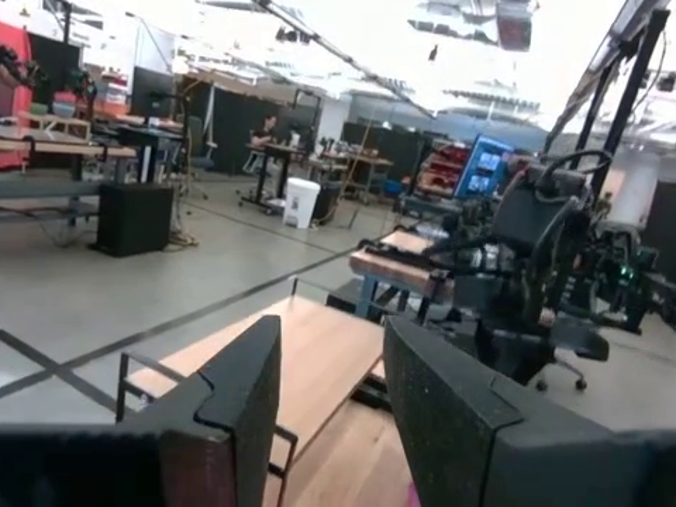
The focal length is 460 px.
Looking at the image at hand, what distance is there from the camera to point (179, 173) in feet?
16.19

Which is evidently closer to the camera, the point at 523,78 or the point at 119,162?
the point at 119,162

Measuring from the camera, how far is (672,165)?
4703mm

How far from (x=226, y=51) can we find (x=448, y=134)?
2.83 metres

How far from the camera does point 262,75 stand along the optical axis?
546.9 centimetres

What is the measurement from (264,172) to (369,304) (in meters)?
3.96

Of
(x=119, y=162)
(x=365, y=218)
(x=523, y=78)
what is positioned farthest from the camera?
(x=365, y=218)

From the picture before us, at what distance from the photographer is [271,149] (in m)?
5.53

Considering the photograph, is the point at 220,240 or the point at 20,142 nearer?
the point at 20,142

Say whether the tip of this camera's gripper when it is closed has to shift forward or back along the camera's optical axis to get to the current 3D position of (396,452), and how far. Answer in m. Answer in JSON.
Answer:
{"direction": "forward", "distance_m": 0.589}

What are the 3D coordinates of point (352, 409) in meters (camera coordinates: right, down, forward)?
(0.024, 0.268, 0.786)

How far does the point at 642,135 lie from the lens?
4.75 meters

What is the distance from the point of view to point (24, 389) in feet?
6.01

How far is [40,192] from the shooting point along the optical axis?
3215 mm

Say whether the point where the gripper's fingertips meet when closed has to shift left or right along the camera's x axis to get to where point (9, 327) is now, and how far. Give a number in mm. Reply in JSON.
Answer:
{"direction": "left", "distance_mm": 1738}

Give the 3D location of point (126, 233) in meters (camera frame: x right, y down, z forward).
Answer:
(-1.733, -0.167, 3.584)

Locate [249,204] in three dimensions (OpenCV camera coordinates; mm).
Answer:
(-1230, -674, 6264)

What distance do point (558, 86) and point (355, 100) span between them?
7.230 feet

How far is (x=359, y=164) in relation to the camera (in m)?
5.78

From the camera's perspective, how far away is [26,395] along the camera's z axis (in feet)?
5.92

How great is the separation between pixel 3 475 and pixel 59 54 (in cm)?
530.3

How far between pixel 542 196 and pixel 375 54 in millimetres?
5444

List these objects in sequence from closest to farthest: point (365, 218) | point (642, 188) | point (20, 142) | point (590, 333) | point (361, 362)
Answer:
point (590, 333)
point (361, 362)
point (20, 142)
point (642, 188)
point (365, 218)

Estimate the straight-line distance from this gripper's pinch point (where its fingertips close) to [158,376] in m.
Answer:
0.42

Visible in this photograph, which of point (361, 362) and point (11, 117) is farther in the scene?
point (11, 117)

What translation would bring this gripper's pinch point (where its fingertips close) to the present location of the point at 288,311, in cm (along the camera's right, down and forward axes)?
(-8.2, 7.5, 62.6)

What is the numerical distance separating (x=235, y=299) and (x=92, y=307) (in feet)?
3.24
